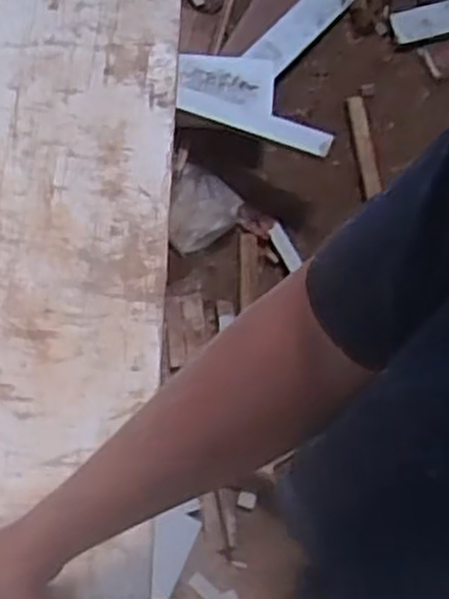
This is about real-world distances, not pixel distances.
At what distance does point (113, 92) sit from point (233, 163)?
0.829m

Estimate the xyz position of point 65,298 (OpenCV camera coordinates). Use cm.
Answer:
(-13.8, -0.1, 65.6)

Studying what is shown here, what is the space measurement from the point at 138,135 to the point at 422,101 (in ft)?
3.425

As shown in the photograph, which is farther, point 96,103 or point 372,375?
point 96,103

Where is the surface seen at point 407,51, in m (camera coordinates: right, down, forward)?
(0.377, -0.517, 1.655)

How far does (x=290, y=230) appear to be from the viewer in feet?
5.050

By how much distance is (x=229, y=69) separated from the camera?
1.530 meters

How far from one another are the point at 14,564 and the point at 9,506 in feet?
0.353

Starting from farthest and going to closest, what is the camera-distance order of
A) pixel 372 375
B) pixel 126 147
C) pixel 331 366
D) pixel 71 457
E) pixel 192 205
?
pixel 192 205 > pixel 126 147 > pixel 71 457 > pixel 331 366 > pixel 372 375

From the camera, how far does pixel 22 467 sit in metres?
0.619

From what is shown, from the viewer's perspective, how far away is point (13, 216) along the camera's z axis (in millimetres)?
674

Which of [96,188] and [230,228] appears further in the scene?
[230,228]

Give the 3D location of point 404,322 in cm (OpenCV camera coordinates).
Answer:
(8.1, 1.0, 36.3)

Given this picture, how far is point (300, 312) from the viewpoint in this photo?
1.529 ft

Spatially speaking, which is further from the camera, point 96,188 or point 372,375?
point 96,188

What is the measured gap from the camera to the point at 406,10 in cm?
168.5

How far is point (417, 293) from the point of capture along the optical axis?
35.5 centimetres

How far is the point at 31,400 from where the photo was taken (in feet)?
2.079

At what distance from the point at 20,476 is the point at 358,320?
35.1 centimetres

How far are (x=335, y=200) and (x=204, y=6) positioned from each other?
506mm

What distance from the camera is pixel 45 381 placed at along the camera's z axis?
63.8 centimetres

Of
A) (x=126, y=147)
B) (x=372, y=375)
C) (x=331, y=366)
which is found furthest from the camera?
(x=126, y=147)

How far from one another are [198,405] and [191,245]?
3.219 ft
